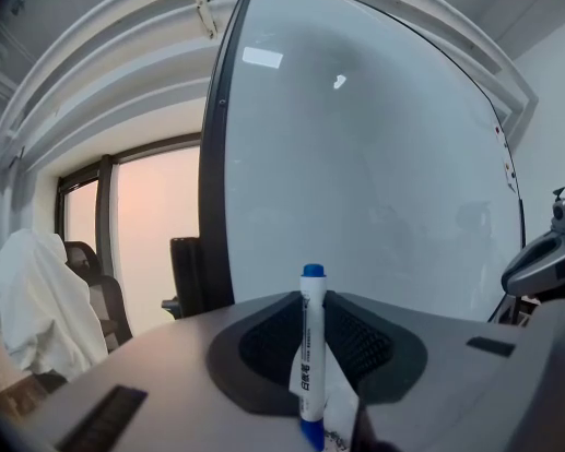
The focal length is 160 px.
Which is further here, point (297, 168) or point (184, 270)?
point (297, 168)

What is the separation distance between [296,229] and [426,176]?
0.614ft

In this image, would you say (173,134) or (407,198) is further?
(173,134)

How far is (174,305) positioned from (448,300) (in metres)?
0.33

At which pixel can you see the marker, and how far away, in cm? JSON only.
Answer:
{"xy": [312, 356], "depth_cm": 10.3}

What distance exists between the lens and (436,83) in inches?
7.33

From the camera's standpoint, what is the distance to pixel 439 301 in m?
0.16

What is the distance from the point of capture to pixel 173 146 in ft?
3.16

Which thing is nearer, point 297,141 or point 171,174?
point 297,141

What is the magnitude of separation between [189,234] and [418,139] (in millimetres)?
1123

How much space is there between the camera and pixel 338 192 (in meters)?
0.14

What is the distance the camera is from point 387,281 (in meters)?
0.14

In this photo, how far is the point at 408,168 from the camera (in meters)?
0.15

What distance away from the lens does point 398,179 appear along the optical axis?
0.15 meters

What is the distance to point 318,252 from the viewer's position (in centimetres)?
13.5

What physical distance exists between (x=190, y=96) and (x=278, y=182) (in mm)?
950

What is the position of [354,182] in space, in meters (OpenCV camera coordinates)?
(0.067, -0.040, 0.141)

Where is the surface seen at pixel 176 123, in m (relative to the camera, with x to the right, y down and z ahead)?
(-0.642, -0.577, 0.806)
